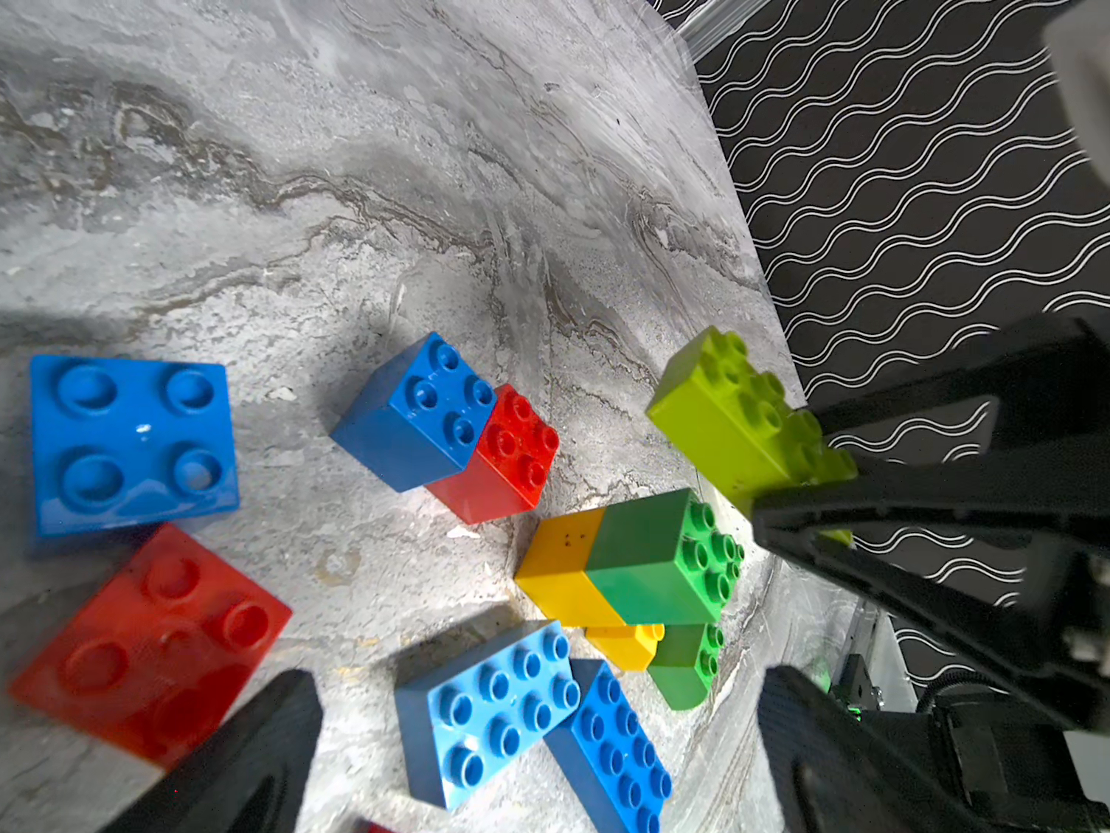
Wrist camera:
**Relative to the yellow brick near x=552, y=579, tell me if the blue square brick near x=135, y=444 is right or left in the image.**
Left

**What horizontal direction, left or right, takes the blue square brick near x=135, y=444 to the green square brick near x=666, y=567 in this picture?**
Right

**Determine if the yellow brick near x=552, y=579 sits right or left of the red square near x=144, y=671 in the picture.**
Right

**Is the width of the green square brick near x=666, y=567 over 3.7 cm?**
Yep

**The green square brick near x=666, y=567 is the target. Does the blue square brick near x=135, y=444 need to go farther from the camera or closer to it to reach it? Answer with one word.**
Farther

